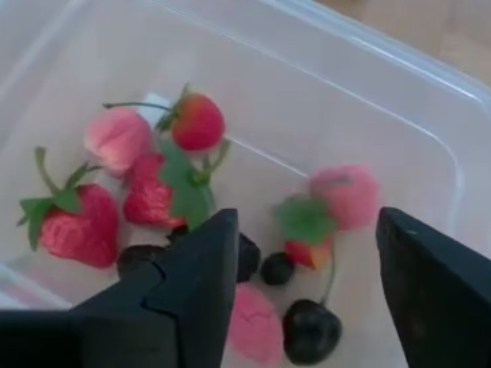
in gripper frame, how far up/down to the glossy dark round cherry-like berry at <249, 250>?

Down 4.4 centimetres

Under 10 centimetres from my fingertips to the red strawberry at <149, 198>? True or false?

True

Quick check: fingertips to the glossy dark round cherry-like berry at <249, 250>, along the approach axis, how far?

5.9 centimetres

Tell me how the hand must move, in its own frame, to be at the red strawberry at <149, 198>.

Left 5.5 centimetres, down 2.2 centimetres and forward 6.3 centimetres

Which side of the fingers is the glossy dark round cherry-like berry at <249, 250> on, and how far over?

Left 1.4 centimetres

